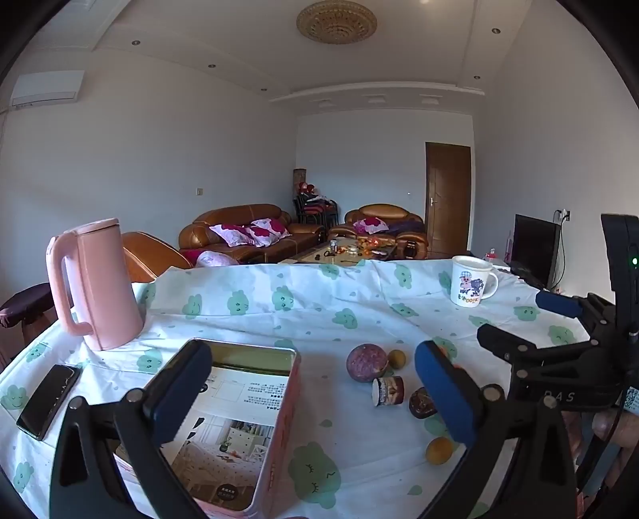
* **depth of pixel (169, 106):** 1.93 m
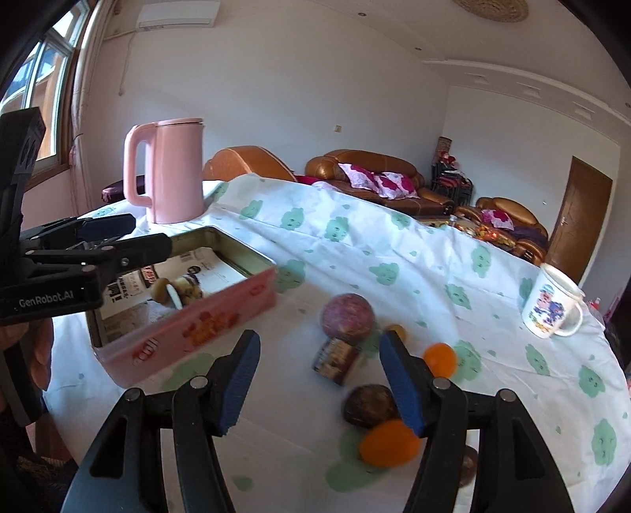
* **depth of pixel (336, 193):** 0.48 m
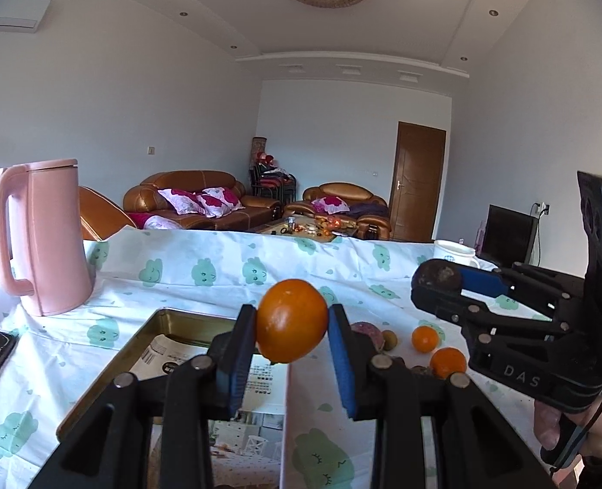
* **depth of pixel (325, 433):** 0.18 m
